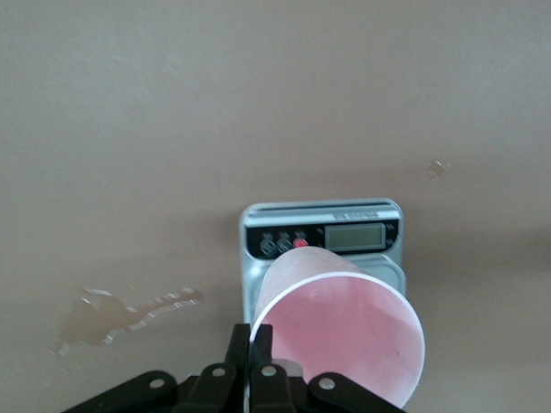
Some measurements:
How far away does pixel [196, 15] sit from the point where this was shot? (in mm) 288 mm.
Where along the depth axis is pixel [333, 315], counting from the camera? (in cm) About 21.7 cm from the camera.
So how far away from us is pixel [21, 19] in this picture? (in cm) The camera is 27.3 cm from pixel [21, 19].
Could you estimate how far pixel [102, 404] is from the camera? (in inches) Roughly 3.8 in.
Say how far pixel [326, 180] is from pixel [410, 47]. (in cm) 13.9 cm
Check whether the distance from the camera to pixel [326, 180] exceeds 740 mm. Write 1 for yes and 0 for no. 0
